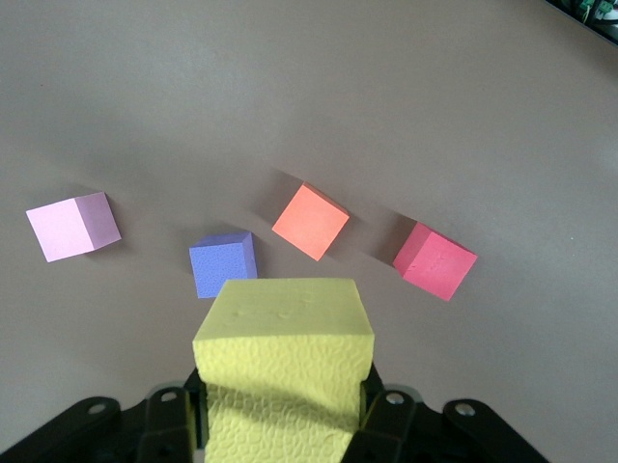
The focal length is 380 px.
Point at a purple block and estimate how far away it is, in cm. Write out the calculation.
Pixel: (222, 258)
Opposite edges: (193, 268), (254, 260)
Size in pixels = √((254 − 193)² + (268 − 260)²) = 62 px
True size ≈ 7.1 cm
Depth = focal length × true size ÷ size in pixels = 380 × 7.1 ÷ 62 = 43.5 cm
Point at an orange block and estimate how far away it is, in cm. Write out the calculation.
Pixel: (312, 221)
Opposite edges: (294, 245), (327, 198)
Size in pixels = √((327 − 294)² + (245 − 198)²) = 57 px
True size ≈ 6.3 cm
Depth = focal length × true size ÷ size in pixels = 380 × 6.3 ÷ 57 = 42.0 cm
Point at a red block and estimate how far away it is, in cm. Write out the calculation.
Pixel: (430, 260)
Opposite edges: (404, 245), (462, 280)
Size in pixels = √((462 − 404)² + (280 − 245)²) = 68 px
True size ≈ 7.7 cm
Depth = focal length × true size ÷ size in pixels = 380 × 7.7 ÷ 68 = 43.0 cm
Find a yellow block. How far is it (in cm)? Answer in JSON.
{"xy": [284, 346], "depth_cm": 12.2}
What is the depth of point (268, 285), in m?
0.161
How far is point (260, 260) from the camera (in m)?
0.479
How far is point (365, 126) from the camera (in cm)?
43.9
